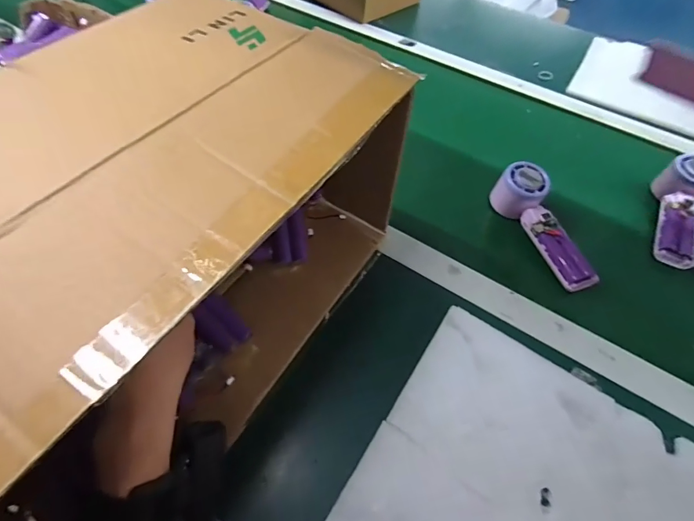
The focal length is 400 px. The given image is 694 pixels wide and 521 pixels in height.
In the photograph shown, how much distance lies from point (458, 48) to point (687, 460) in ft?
2.444

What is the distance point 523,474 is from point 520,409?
0.053 metres

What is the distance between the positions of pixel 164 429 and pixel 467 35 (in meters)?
0.862

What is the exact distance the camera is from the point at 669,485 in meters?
0.361

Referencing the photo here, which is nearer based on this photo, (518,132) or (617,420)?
(617,420)

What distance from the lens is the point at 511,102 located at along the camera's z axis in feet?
2.217

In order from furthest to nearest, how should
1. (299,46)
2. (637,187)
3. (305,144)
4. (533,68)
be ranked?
(533,68) → (637,187) → (299,46) → (305,144)

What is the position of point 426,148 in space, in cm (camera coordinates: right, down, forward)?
(12.2, -17.2, 60.8)

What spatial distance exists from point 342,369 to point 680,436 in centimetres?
31.2

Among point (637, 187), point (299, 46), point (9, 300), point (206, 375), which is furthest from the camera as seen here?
point (637, 187)

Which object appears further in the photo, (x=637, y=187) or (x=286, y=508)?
(x=637, y=187)

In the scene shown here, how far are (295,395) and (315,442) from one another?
43 millimetres

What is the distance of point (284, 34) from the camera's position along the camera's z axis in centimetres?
32.9

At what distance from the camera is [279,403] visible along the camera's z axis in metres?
0.374

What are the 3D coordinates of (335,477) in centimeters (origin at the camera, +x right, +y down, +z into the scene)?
(-0.9, 17.9, 34.9)

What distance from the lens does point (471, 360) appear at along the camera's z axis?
1.318 feet

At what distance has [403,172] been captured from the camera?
618 millimetres

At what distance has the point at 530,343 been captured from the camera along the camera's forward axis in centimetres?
42.5

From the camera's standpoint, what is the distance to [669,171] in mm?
548

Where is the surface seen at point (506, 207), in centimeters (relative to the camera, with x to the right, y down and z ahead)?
(20.5, -6.9, 51.7)

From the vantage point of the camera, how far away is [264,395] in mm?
375

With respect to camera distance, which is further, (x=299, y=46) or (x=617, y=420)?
(x=617, y=420)

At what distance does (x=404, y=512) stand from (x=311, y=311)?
0.631 feet
